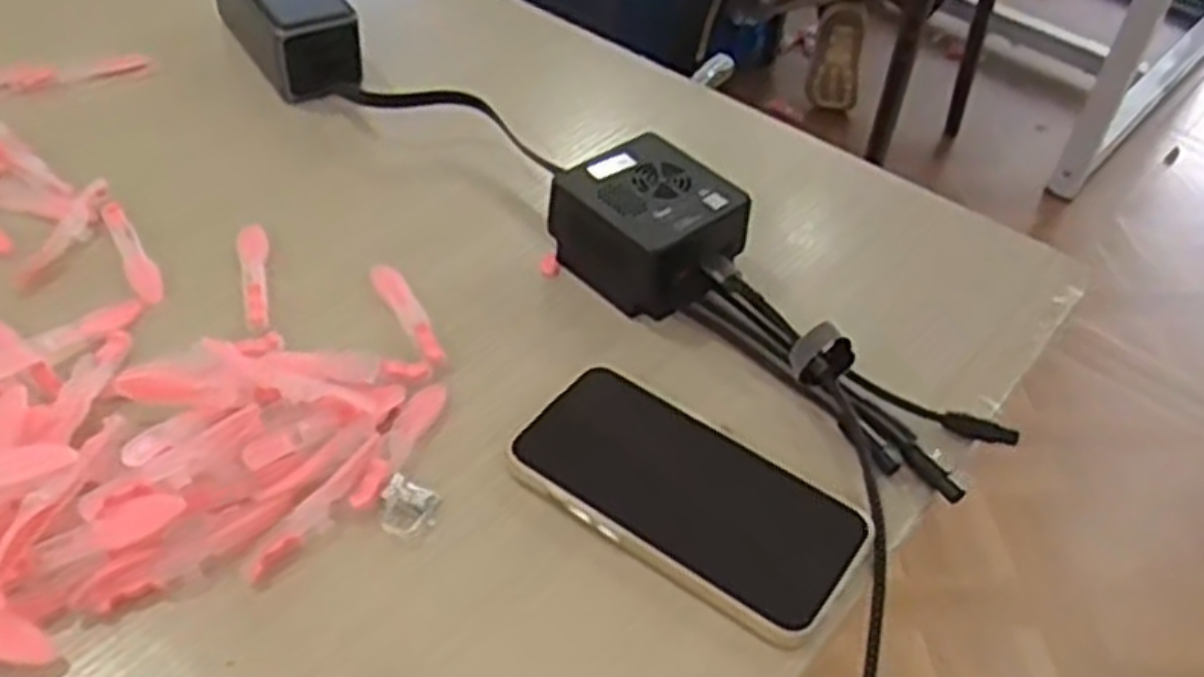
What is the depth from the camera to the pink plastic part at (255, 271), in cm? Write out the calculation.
Edge pixels: (254, 223), (253, 330)
Real size parallel to the image plane: about 5.3 cm
Size in pixels = sqrt((254 - 253)^2 + (330 - 223)^2) = 107 px
Focal length: about 1050 px
Depth = focal length * real size / size in pixels = 1050 * 5.3 / 107 = 52.0 cm
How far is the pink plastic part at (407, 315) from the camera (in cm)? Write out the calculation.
Edge pixels: (377, 265), (442, 362)
Real size parallel to the image plane: about 5.7 cm
Size in pixels = sqrt((442 - 377)^2 + (362 - 265)^2) = 117 px
Depth = focal length * real size / size in pixels = 1050 * 5.7 / 117 = 51.2 cm
